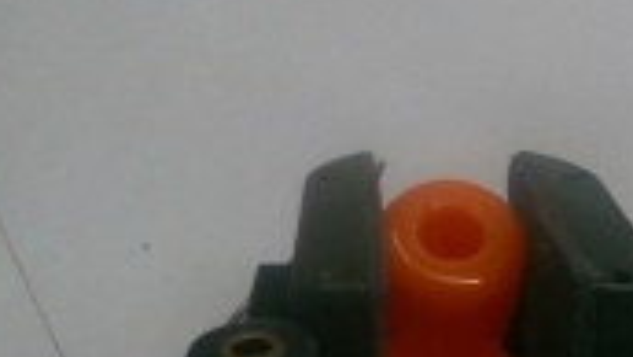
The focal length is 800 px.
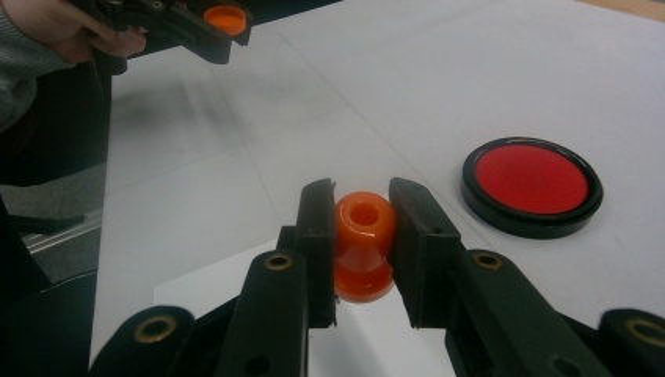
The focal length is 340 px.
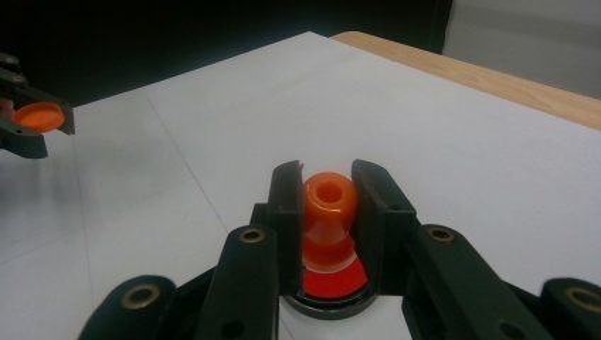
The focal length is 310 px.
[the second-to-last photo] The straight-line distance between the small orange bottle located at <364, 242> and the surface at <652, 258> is 16.0 centimeters.
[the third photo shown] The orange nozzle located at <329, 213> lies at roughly 9.0 centimeters from the camera.
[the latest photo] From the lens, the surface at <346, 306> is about 16.1 centimeters away.
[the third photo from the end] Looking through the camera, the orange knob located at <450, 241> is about 9.5 centimeters away.
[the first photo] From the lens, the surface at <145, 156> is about 16.8 centimeters away.
